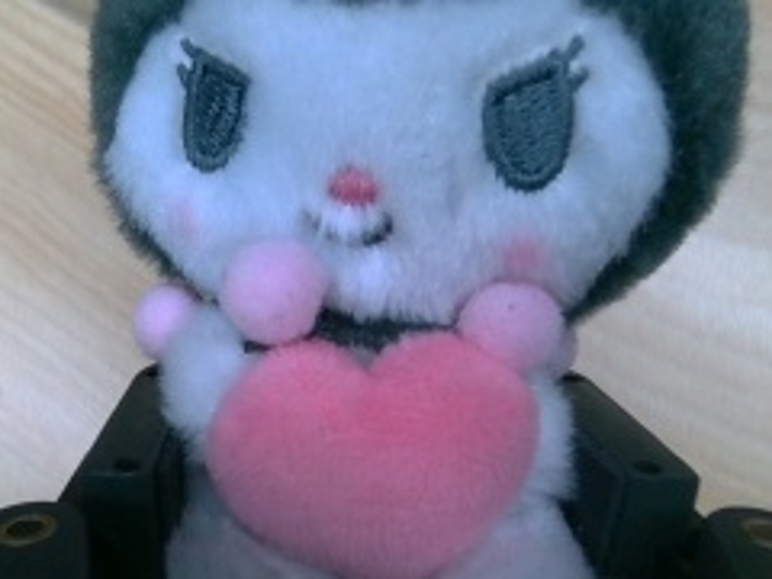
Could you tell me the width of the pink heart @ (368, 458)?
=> Somewhere near 2.9 cm.
